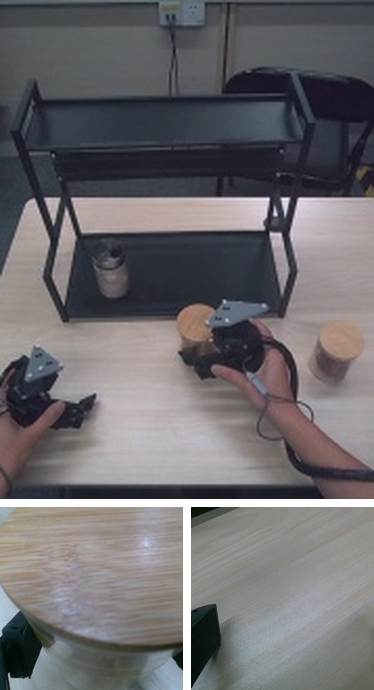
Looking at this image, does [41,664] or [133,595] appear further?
[41,664]

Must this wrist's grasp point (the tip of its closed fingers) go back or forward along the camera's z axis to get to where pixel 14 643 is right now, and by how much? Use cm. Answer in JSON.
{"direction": "back", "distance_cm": 4.6}

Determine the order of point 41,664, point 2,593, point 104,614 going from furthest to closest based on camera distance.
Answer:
point 2,593 > point 41,664 > point 104,614

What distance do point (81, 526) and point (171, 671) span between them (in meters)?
0.12

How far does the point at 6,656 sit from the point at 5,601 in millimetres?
105

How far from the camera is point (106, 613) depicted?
40 millimetres

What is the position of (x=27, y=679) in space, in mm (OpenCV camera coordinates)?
(-45, 57, 115)

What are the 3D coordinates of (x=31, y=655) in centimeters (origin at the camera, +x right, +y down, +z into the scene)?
(-2.7, 2.6, 7.4)

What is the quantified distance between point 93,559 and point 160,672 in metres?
0.11

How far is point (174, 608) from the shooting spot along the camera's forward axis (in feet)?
0.13

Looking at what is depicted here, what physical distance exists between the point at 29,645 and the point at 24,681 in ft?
0.19

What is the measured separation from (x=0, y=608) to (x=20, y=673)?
99 mm

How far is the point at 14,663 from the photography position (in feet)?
0.23

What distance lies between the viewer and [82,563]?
0.05 meters

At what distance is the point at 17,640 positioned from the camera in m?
0.07

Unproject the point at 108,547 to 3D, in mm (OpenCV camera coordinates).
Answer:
(5, -15, 50)

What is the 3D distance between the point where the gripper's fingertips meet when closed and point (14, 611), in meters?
0.08

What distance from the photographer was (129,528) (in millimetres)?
55

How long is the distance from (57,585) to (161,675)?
111 millimetres

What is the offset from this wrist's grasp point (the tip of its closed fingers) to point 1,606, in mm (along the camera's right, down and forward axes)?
(-88, 1, 38)

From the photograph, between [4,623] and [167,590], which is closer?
[167,590]

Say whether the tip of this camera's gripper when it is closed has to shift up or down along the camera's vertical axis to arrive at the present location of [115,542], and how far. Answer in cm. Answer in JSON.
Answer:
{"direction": "up", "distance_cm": 2.4}

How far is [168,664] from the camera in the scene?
12.3 cm

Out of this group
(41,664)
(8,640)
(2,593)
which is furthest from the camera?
(2,593)

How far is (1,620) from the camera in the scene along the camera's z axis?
142 millimetres

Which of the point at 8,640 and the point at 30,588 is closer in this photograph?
the point at 30,588

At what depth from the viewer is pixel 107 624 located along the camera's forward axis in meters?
0.04
